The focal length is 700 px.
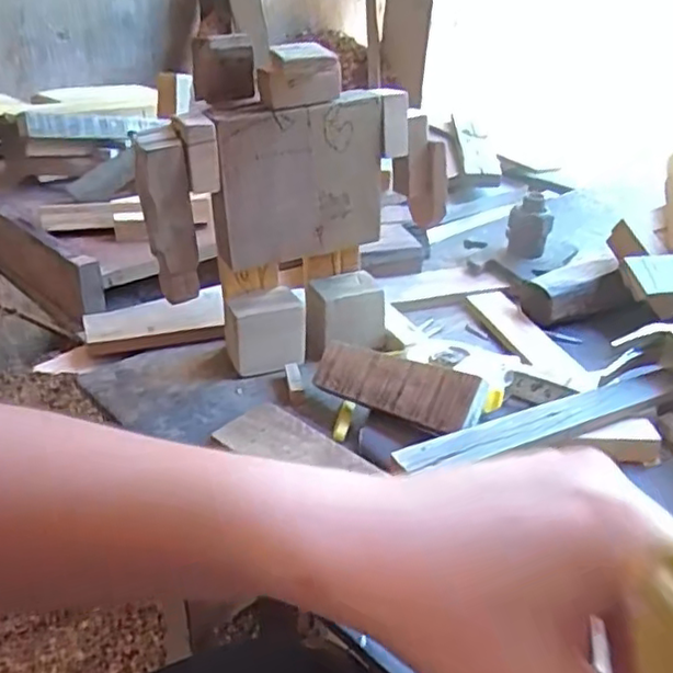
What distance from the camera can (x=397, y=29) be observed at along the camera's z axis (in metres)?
1.375

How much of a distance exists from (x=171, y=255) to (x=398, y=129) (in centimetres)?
16.7

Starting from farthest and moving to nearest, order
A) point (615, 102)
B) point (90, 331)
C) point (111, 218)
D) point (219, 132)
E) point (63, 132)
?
point (615, 102) → point (63, 132) → point (111, 218) → point (90, 331) → point (219, 132)

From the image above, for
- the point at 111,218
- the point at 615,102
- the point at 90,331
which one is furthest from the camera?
the point at 615,102

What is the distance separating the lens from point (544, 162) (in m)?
1.775

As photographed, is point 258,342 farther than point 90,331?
No

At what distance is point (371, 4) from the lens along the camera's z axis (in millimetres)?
1385

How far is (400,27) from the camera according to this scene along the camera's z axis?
1373 millimetres

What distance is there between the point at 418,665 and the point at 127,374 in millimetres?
338

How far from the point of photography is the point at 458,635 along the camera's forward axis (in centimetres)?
20.4

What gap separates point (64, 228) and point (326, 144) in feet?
0.956

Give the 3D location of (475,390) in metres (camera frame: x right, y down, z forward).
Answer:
(0.080, 0.031, 0.404)

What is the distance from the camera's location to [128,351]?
1.684 ft

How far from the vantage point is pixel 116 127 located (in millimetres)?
722

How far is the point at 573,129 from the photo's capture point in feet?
5.752

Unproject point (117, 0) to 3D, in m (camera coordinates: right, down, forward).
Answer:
(-0.364, -0.560, 1.164)

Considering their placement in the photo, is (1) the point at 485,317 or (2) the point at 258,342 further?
(1) the point at 485,317

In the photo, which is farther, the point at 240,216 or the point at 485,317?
the point at 485,317

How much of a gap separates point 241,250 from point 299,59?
12.2 centimetres

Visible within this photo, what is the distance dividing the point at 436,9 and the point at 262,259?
106.3 centimetres

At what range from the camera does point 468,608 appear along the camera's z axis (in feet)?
0.668

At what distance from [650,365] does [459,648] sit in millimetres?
305

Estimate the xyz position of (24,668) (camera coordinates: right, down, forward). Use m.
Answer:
(-0.450, 0.479, 1.008)
